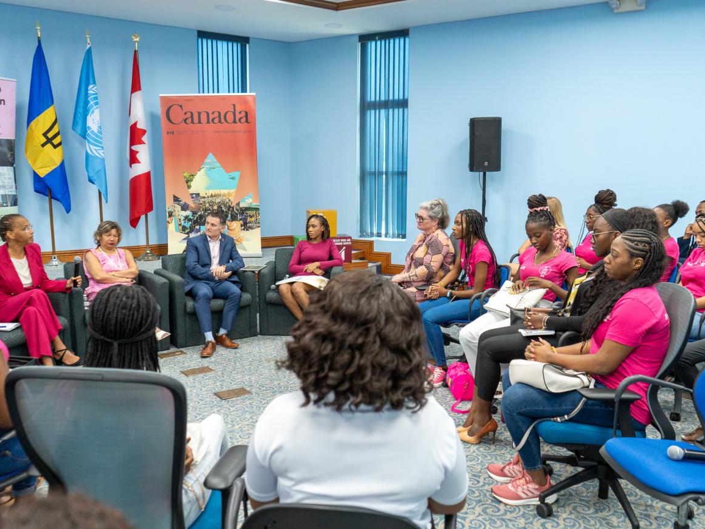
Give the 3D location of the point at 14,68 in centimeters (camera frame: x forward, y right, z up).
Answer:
(683, -386, 224)

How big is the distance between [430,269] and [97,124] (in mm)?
4602

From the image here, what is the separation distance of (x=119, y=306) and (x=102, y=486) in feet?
1.69

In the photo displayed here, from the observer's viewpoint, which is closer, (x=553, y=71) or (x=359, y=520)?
(x=359, y=520)

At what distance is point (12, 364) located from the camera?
2918 mm

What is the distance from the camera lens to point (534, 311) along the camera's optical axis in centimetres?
358

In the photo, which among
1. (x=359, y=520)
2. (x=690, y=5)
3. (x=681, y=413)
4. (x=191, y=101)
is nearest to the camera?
(x=359, y=520)

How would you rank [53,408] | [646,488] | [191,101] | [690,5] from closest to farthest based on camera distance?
[53,408] < [646,488] < [690,5] < [191,101]

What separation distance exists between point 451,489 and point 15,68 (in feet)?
24.0

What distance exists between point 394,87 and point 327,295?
24.1 ft

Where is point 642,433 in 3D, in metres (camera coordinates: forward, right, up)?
(2.63, 1.26, -0.73)

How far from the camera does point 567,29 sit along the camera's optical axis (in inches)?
275

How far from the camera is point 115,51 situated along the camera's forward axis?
24.8 feet

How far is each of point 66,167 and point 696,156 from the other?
724cm

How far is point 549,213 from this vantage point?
13.1ft

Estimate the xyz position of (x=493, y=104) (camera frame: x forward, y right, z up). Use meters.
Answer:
(7.51, 1.76, 2.00)

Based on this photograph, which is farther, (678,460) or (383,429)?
(678,460)

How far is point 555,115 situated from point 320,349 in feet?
21.7

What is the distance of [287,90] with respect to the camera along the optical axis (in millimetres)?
9123

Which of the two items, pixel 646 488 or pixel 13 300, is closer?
pixel 646 488

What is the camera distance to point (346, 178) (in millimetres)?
8710

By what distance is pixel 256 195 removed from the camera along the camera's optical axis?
311 inches

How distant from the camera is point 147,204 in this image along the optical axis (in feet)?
24.6
